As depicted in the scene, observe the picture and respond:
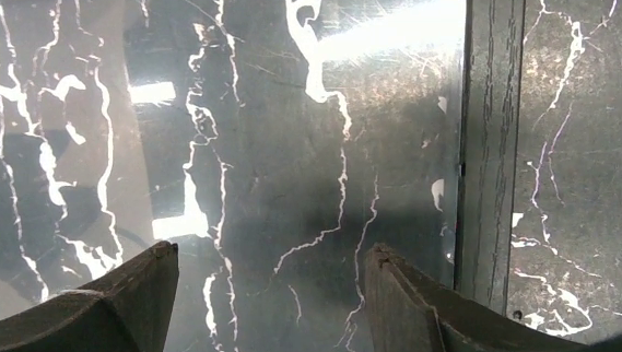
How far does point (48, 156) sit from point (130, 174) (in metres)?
0.043

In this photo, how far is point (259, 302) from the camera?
0.190m

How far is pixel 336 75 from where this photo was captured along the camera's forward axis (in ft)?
0.566

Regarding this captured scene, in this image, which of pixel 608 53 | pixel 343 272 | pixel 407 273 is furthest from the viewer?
pixel 343 272

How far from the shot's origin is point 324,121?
17.6cm

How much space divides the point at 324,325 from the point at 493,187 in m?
0.082

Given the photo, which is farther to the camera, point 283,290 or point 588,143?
point 283,290

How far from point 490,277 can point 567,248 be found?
26mm

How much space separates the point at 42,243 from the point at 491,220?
7.65 inches

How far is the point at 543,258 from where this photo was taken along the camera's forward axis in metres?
0.162

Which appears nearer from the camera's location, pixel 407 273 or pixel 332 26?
pixel 407 273

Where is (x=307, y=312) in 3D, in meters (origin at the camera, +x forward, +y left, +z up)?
(0.185, 0.001, -0.054)

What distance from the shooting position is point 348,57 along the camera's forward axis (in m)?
0.171

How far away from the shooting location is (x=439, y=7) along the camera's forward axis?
0.162m

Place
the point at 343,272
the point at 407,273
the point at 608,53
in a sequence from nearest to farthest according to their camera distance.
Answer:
the point at 407,273 < the point at 608,53 < the point at 343,272

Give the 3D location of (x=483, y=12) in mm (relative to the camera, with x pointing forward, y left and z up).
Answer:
(146, -51, 49)

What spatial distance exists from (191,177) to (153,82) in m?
0.041

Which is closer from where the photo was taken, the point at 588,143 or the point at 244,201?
the point at 588,143

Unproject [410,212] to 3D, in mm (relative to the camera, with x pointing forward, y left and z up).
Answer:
(171, -35, -13)

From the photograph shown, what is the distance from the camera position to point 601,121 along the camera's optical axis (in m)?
0.153

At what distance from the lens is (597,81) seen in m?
0.153

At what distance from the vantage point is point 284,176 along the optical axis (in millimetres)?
181

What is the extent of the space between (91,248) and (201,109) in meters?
0.083
